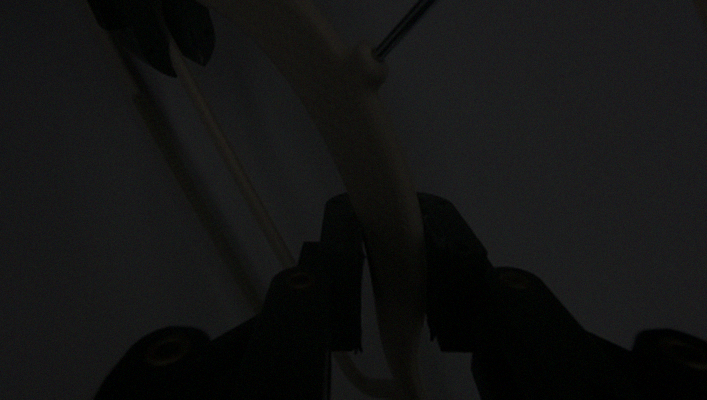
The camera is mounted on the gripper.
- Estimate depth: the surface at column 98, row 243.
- About 0.165 meters.
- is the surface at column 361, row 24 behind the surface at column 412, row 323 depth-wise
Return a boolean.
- True
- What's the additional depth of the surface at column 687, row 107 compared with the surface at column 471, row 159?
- About 0.051 meters.
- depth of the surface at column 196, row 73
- About 0.190 meters.
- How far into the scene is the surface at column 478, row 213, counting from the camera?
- About 0.211 meters.
